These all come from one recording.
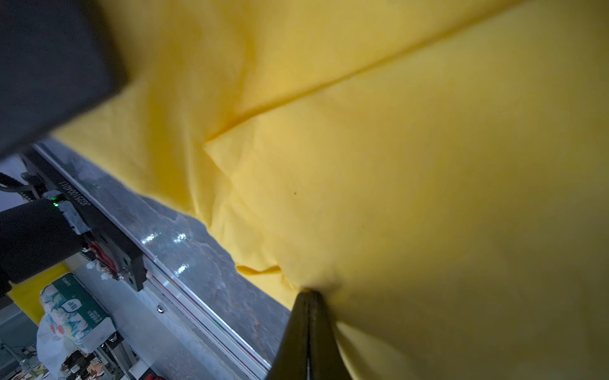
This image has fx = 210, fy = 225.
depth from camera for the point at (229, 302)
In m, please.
0.147
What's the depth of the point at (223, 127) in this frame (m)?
0.066
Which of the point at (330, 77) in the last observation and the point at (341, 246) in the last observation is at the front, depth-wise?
point at (330, 77) in the last observation
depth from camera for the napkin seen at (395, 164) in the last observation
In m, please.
0.055
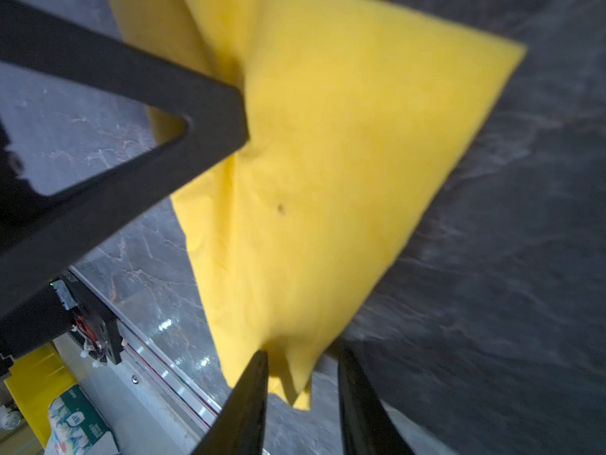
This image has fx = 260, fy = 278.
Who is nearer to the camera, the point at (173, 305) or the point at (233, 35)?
point at (233, 35)
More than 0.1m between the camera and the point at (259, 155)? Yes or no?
no
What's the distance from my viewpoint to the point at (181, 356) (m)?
0.191
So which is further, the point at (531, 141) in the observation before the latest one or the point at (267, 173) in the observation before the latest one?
point at (267, 173) in the observation before the latest one
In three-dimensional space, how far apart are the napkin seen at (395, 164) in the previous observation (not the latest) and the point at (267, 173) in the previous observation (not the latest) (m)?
0.039
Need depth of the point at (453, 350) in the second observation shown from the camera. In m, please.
0.073
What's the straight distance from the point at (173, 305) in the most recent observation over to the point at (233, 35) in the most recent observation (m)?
0.154
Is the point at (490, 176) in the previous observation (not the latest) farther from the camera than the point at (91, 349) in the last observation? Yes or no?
no
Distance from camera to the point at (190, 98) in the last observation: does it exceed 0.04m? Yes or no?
yes
